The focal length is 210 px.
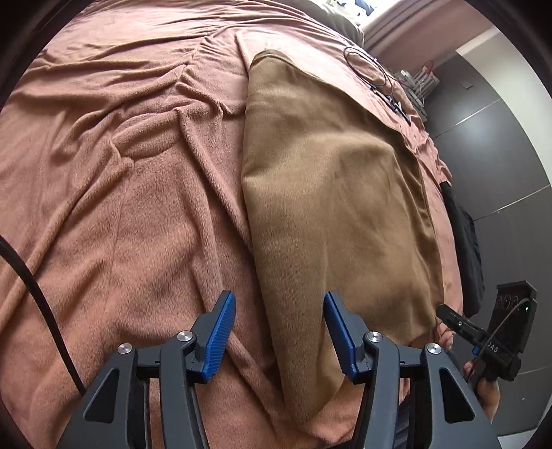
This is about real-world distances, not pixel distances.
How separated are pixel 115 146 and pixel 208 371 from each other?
0.482 ft

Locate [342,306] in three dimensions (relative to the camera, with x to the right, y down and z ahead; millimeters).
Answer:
(33, 34, 99)

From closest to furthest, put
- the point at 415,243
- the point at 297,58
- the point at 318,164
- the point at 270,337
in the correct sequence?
the point at 270,337, the point at 318,164, the point at 415,243, the point at 297,58

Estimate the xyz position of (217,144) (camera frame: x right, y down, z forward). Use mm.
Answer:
(-46, -73, 148)

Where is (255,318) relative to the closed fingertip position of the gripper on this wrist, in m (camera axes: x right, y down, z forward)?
(-0.013, 0.013, -0.009)

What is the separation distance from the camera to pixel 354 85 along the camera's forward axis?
1.242 feet

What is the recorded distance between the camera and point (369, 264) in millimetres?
166

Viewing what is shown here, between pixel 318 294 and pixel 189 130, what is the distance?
0.14 meters

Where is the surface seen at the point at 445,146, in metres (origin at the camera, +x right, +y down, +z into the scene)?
(1.246, -0.686, 1.098)

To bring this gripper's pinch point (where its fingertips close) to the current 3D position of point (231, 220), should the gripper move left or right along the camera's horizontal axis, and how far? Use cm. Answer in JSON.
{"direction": "left", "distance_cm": 2.9}

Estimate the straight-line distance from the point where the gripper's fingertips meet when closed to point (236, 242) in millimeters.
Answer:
41

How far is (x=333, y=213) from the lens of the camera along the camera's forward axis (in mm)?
157

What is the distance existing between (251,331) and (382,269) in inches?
4.84

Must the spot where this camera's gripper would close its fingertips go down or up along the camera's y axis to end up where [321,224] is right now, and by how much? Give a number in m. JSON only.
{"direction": "up", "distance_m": 0.045}

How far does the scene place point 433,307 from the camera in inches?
7.93

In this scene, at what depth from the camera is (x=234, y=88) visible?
0.597 feet

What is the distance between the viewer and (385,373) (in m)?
0.05

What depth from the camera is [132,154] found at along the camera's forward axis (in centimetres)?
11.3

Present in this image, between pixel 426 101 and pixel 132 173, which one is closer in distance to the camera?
pixel 132 173

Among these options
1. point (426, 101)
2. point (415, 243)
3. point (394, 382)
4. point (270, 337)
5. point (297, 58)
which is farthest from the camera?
point (426, 101)

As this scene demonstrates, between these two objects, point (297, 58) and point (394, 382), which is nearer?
point (394, 382)

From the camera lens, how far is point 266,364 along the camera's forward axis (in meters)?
0.12

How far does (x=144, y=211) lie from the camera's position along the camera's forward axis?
0.360 ft

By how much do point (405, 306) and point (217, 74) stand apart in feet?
1.03

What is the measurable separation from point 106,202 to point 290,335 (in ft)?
0.44

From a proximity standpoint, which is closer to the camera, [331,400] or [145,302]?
[145,302]

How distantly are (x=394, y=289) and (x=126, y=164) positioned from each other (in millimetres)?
233
